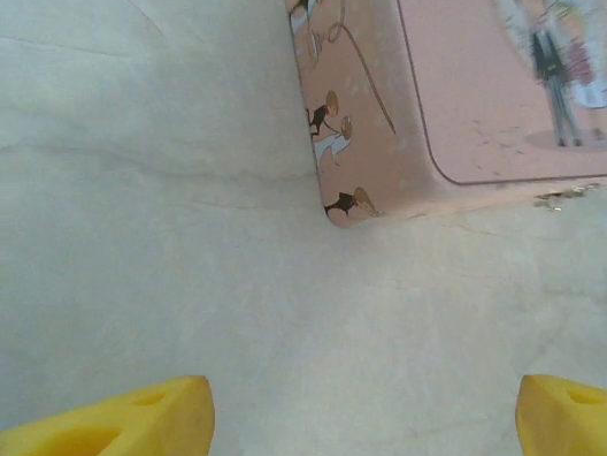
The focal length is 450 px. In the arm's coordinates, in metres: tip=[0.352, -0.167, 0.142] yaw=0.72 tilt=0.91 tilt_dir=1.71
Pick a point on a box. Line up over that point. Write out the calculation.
Box: pixel (471, 81)
Going straight down, the gripper lands at: (194, 377)
Gap right in the image ≈ 0.079 m
Gap up in the image ≈ 0.121 m
Image right, in the arm's axes = (cos(yaw), sin(yaw)) = (cos(0.72), sin(0.72)) = (0.752, 0.659)
Image up, in the arm's axes = (-sin(yaw), cos(yaw)) = (-0.659, 0.752)
Move = gap right × image right + gap up × image up = 0.079 × (0.752, 0.659) + 0.121 × (-0.659, 0.752) = (-0.020, 0.143) m
Target = tip + move = (0.352, -0.167) + (-0.020, 0.143) = (0.332, -0.024) m
Length of the move = √((-0.020)² + 0.143²) = 0.144 m
Lined up to begin with (within 0.02 m)? 0.144 ≥ 0.02, so no
